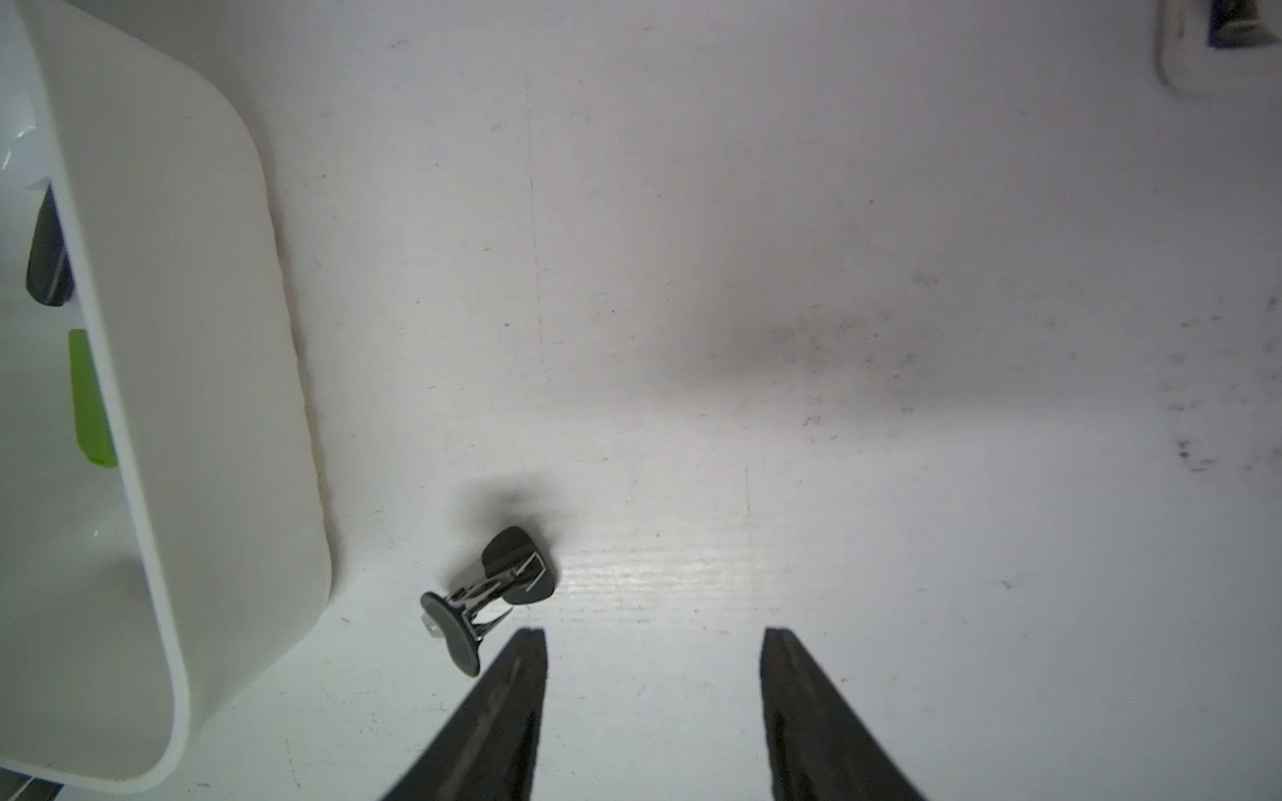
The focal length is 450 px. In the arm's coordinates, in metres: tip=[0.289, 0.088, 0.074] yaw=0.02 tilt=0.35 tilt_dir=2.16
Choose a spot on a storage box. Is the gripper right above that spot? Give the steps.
Storage box: pixel (207, 313)
Where the gripper would land: (678, 517)
Error right in the picture ≈ -0.151 m
Error up in the picture ≈ 0.066 m
Picture right, in the arm's axes = (cos(yaw), sin(yaw)) = (cos(0.02), sin(0.02)) = (1.000, 0.020)
Picture up, in the arm's axes = (-sin(yaw), cos(yaw)) = (-0.020, 1.000)
Move = error right × picture right + error up × picture up = -0.151 × (1.000, 0.020) + 0.066 × (-0.020, 1.000) = (-0.152, 0.063) m
Goal = tip + move = (0.289, 0.088) + (-0.152, 0.063) = (0.137, 0.151) m
Length of the move = √((-0.152)² + 0.063²) = 0.165 m
Lined up (within 0.02 m)? 0.165 ≥ 0.02, so no
